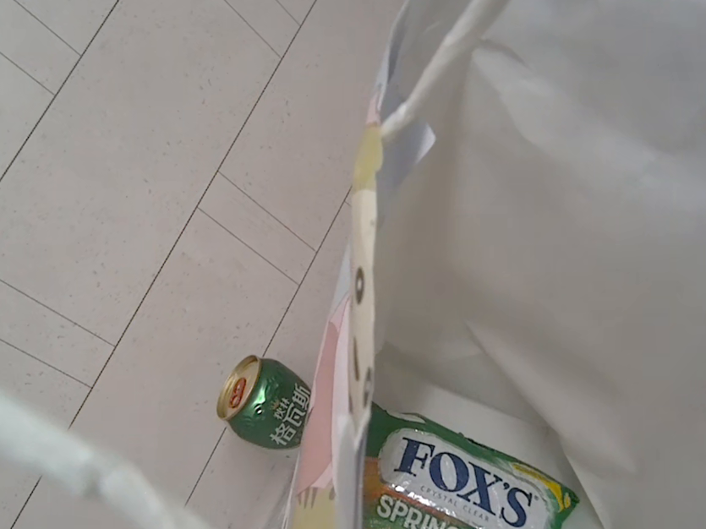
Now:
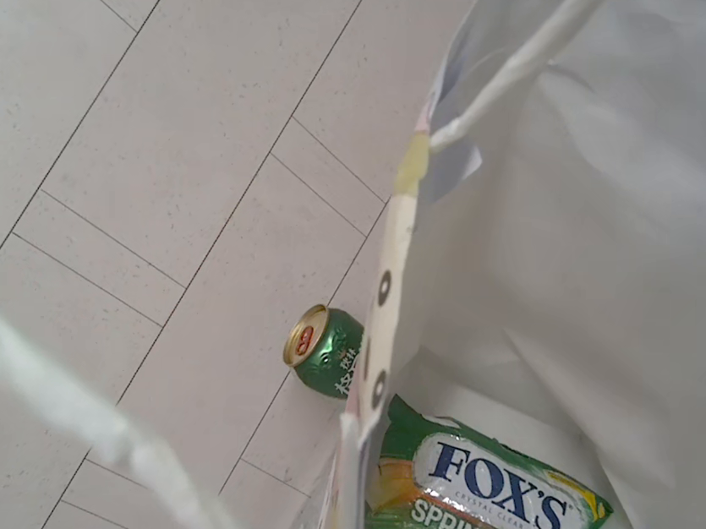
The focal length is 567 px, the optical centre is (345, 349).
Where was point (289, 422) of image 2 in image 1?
[229, 475]
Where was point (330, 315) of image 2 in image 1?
[262, 366]
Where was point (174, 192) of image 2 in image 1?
[99, 250]
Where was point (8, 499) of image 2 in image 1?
out of view
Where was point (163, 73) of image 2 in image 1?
[83, 134]
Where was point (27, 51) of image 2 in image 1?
out of view
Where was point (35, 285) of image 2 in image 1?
out of view
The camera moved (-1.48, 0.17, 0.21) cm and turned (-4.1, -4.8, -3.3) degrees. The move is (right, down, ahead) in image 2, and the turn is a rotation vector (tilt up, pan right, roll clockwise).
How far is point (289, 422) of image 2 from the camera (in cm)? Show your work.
Same point in image 1: (229, 475)
Lens distortion: small, but non-square pixels can throw off triangulation
Estimated depth ~ 55.4 cm
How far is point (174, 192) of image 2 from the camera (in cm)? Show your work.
Same point in image 1: (99, 250)
Lens distortion: small, but non-square pixels can throw off triangulation
Estimated depth ~ 47.8 cm
